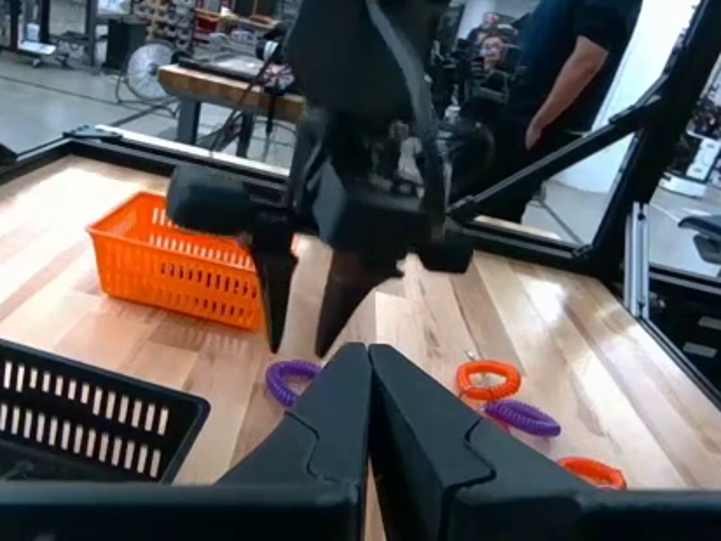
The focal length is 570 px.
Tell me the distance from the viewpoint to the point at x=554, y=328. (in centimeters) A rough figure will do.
around 61 cm
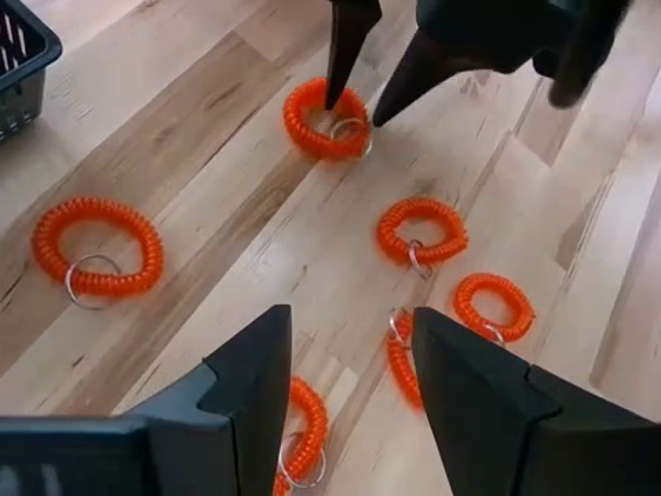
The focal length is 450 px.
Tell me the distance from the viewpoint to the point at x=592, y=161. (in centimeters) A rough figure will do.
around 35 cm
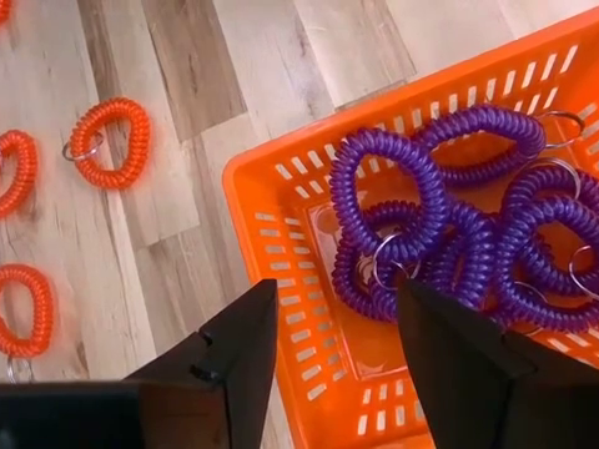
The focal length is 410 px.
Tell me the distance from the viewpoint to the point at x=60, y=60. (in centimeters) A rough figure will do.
around 26 cm
